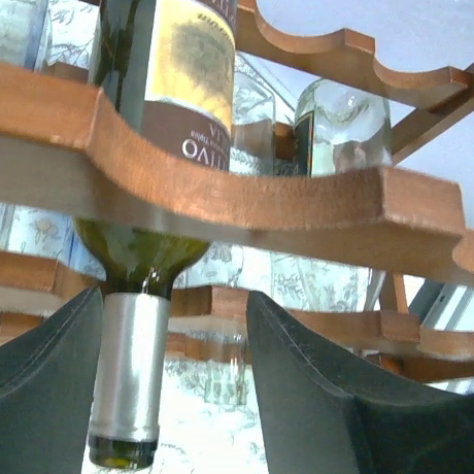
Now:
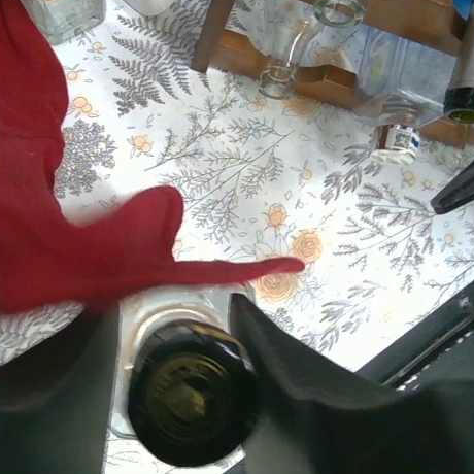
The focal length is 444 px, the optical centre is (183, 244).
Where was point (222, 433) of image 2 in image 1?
moved
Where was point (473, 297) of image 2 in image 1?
out of view
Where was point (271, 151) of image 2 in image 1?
out of view
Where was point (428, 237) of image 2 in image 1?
out of view
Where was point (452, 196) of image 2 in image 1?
moved
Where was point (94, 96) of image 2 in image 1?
out of view
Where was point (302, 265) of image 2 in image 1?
out of view
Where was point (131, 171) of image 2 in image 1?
out of view
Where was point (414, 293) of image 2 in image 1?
out of view
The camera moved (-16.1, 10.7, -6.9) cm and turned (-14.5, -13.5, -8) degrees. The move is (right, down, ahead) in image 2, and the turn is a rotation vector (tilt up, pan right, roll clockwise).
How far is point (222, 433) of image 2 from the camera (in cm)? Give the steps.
In image 1: it moved, so can't triangulate
Depth ≈ 10.1 cm
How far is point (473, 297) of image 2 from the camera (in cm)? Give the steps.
In image 1: out of view, so can't triangulate
Depth ≈ 41.9 cm
